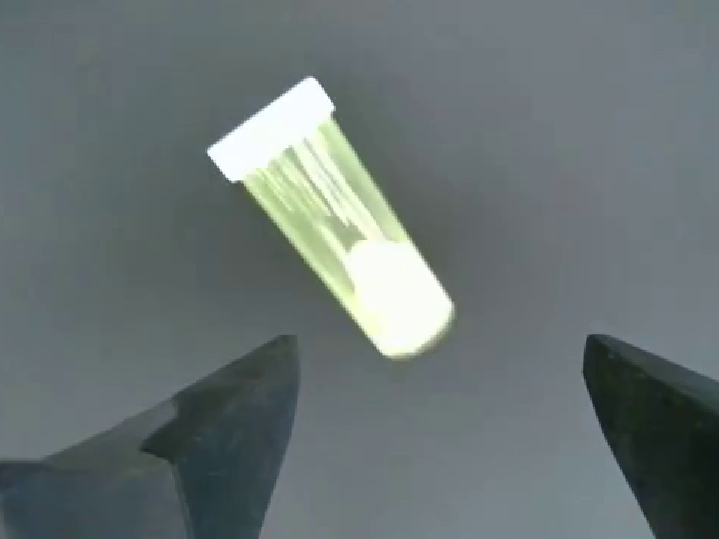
Is the gripper to the left of the white cap in the image?
Answer: No
From the camera, how far is the white cap? Give it in m.
Answer: 0.098 meters
Estimate the vertical offset, in the tool frame, from the end-effector axis to the white cap. Give it in m.
Answer: 0.053 meters up
